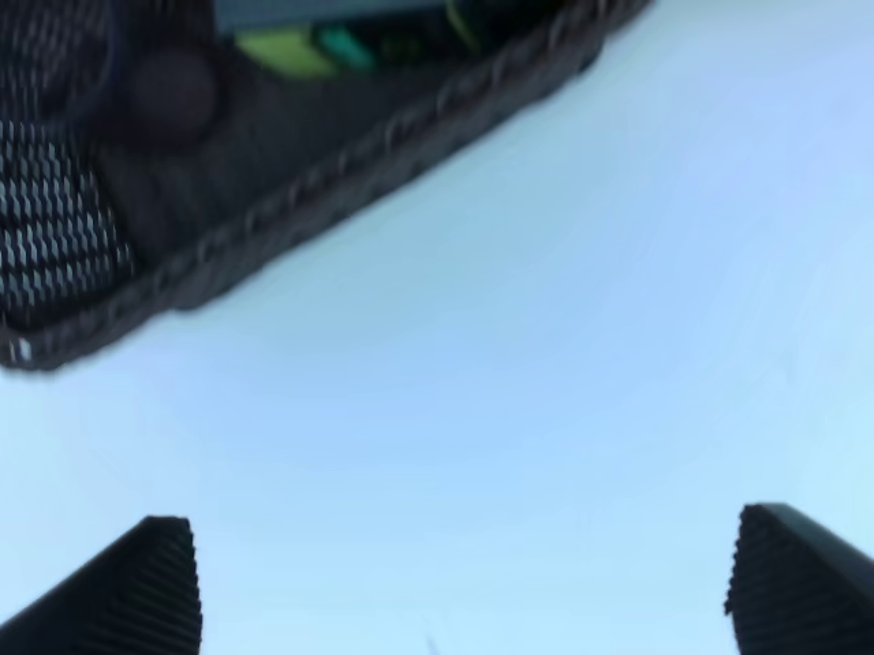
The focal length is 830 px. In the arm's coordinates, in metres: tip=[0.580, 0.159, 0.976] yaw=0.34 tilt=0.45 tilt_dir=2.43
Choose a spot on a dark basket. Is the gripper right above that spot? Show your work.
Dark basket: pixel (208, 212)
Where the gripper would land: (583, 389)
Offset right in the picture ~ -0.173 m
Offset up in the picture ~ 0.083 m
Picture right, in the arm's axes = (cos(yaw), sin(yaw)) = (cos(0.34), sin(0.34)) = (0.943, 0.333)
Picture up, in the arm's axes = (-sin(yaw), cos(yaw)) = (-0.333, 0.943)
Move = offset right * picture right + offset up * picture up = -0.173 * (0.943, 0.333) + 0.083 * (-0.333, 0.943) = (-0.191, 0.021) m
Target = tip + move = (0.580, 0.159) + (-0.191, 0.021) = (0.389, 0.180) m
Distance to move = sqrt((-0.191)**2 + 0.021**2) = 0.192 m
Lined up (within 0.02 m)? 0.192 >= 0.02, so no
